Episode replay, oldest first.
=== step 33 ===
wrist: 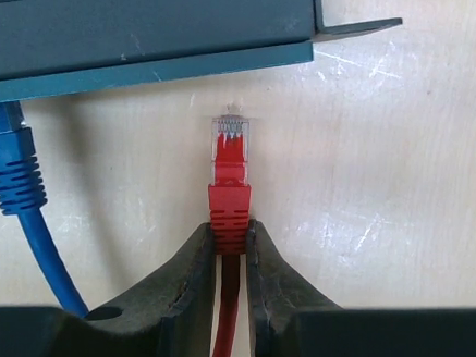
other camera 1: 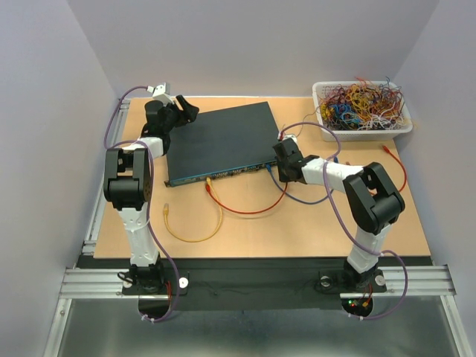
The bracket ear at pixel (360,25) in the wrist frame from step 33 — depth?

Around 10.1 cm.

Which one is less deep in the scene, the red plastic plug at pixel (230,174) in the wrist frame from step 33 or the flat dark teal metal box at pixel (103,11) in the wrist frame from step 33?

The flat dark teal metal box is nearer.

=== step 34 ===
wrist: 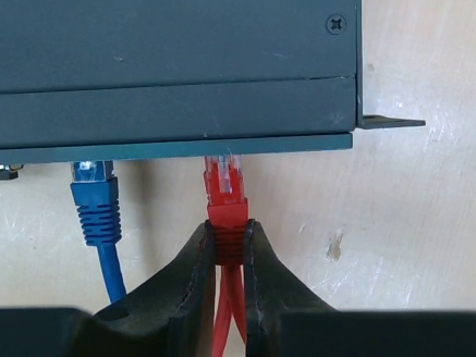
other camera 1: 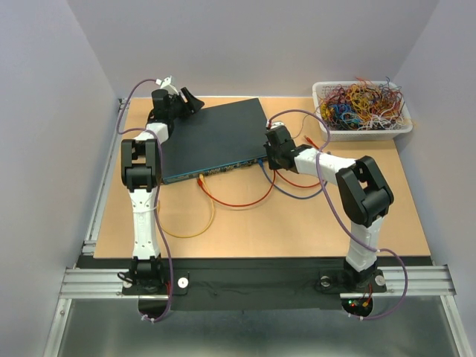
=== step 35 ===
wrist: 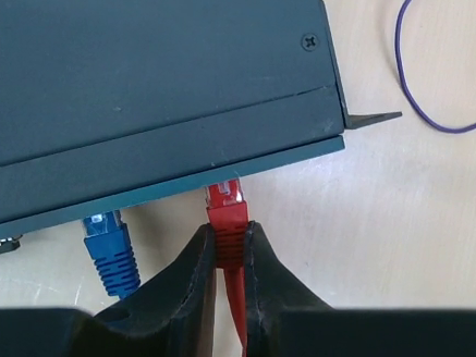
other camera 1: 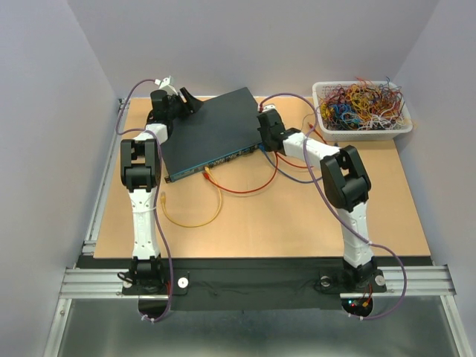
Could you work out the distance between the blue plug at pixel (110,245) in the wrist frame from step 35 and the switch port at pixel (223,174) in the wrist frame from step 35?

It comes to 4.4 cm.

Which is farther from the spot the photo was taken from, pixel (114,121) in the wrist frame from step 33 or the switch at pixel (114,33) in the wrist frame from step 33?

Farther: pixel (114,121) in the wrist frame from step 33

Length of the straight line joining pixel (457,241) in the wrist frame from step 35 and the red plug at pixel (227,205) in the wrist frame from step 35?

About 12.1 cm.

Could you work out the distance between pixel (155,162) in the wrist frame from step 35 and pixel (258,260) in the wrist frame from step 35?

Estimated: 4.5 cm.

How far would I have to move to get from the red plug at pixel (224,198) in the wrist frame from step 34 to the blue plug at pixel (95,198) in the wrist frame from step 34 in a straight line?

Roughly 4.2 cm in a straight line.

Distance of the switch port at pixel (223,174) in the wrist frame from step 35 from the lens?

Maybe 13.2 cm.

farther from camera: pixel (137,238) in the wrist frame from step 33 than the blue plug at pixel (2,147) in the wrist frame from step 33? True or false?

true

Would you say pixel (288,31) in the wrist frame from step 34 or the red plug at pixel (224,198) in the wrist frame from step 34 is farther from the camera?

It would be the red plug at pixel (224,198) in the wrist frame from step 34.

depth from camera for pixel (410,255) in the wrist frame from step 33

Estimated at 16.1 cm.

